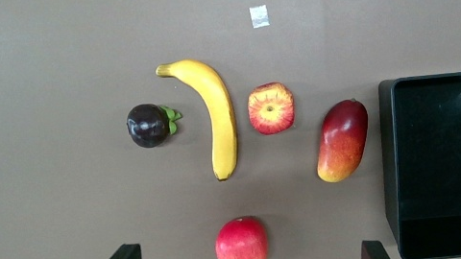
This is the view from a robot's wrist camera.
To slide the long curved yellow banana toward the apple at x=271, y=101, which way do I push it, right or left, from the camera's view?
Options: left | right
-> right
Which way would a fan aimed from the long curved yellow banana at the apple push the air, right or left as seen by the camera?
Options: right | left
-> right
